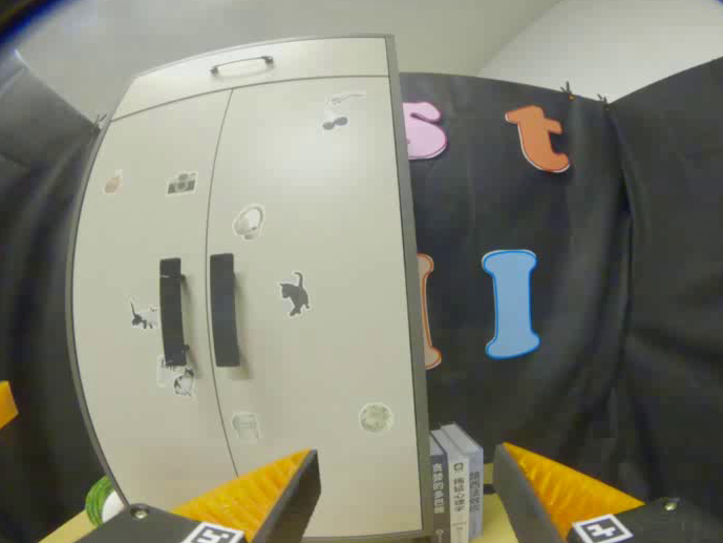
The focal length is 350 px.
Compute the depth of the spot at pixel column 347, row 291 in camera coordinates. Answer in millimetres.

Approximately 408 millimetres

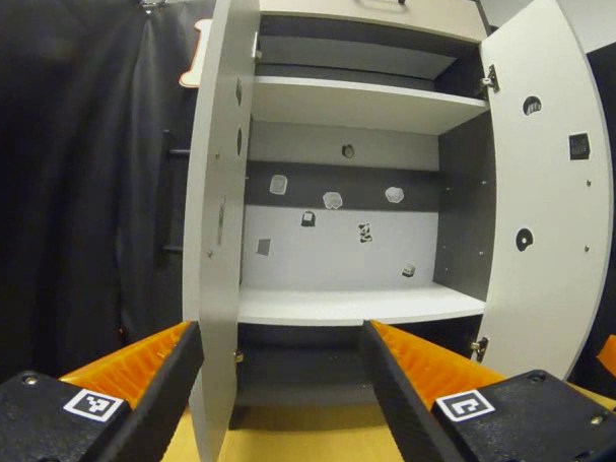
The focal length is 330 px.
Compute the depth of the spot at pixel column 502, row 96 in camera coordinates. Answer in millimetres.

Approximately 464 millimetres

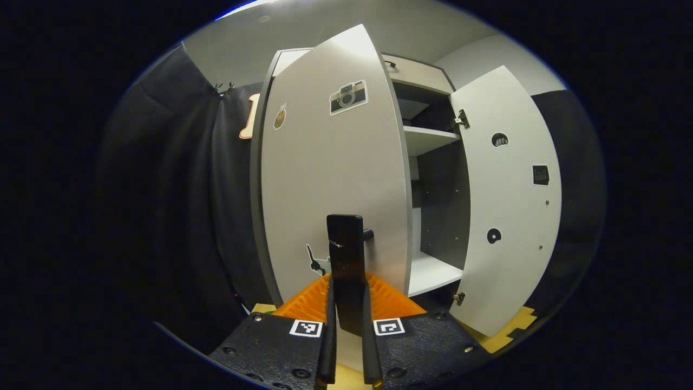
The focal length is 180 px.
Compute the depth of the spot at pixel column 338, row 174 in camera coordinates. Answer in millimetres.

Approximately 170 millimetres

